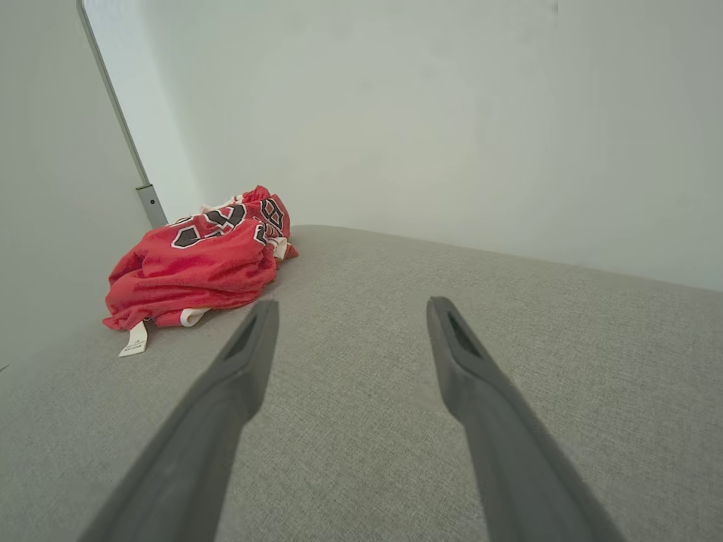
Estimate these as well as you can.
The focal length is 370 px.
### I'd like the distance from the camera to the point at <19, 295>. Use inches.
The point at <19, 295> is at a depth of 33.1 inches.

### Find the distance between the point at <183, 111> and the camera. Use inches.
Along the camera's viewing axis, the point at <183, 111> is 39.0 inches out.

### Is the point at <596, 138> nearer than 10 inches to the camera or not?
No.

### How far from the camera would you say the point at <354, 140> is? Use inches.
The distance from the camera to the point at <354, 140> is 26.5 inches.

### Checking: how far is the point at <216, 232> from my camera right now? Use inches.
The point at <216, 232> lies at roughly 16.1 inches from the camera.

